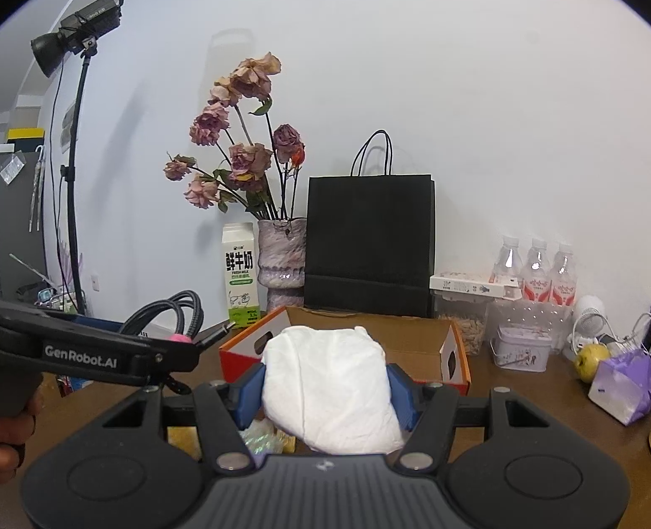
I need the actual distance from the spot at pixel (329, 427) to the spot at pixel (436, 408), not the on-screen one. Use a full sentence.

The spot at pixel (436, 408) lies at a distance from the spot at pixel (329, 427) of about 4.5 centimeters.

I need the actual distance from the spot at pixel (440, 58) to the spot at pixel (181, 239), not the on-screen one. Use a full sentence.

The spot at pixel (181, 239) lies at a distance from the spot at pixel (440, 58) of about 92.1 centimeters.

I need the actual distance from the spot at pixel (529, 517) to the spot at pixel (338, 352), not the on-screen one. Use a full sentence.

The spot at pixel (338, 352) lies at a distance from the spot at pixel (529, 517) of about 10.6 centimeters.

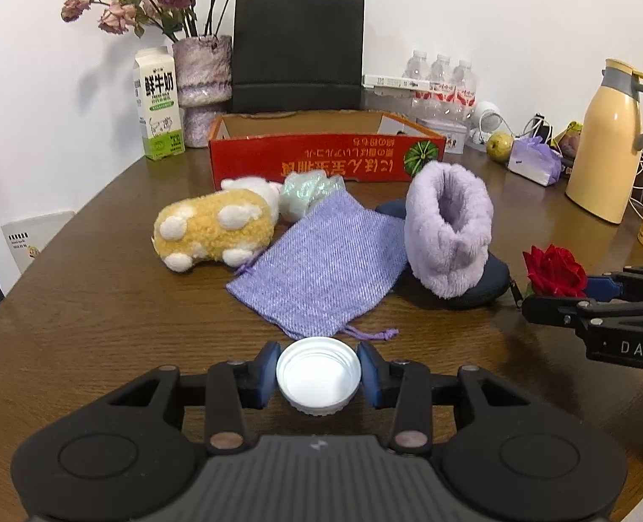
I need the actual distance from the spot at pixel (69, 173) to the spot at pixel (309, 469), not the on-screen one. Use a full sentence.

The spot at pixel (309, 469) lies at a distance from the spot at pixel (69, 173) of about 99.9 centimeters.

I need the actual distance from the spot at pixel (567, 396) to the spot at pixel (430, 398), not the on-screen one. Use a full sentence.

The spot at pixel (430, 398) lies at a distance from the spot at pixel (567, 396) of about 16.0 centimeters.

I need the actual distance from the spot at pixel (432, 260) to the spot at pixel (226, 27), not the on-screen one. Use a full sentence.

The spot at pixel (226, 27) lies at a distance from the spot at pixel (432, 260) of about 69.9 centimeters.

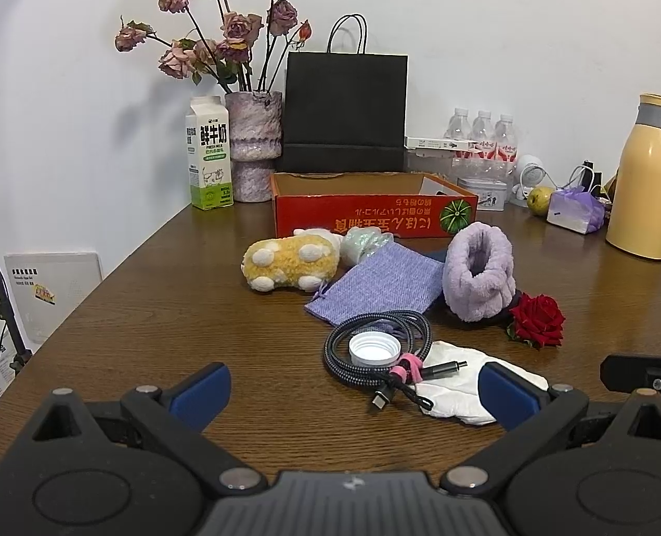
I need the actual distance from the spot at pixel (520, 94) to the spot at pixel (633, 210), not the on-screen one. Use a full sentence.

The spot at pixel (633, 210) lies at a distance from the spot at pixel (520, 94) of about 45.1 centimeters.

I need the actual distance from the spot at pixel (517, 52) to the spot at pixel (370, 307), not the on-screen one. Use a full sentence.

The spot at pixel (370, 307) lies at a distance from the spot at pixel (517, 52) of about 83.6 centimeters.

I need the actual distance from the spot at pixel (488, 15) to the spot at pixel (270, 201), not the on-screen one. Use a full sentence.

The spot at pixel (270, 201) lies at a distance from the spot at pixel (488, 15) of about 71.0 centimeters.

